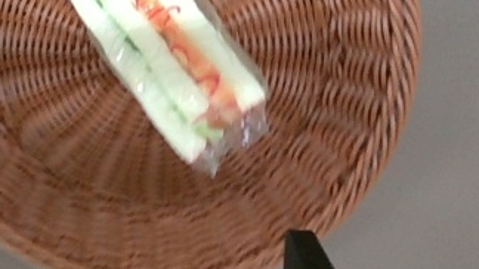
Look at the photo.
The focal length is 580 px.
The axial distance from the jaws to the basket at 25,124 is 20.7 centimetres.
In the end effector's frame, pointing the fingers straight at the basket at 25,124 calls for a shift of 7.5 centimetres to the left and 2.7 centimetres down.
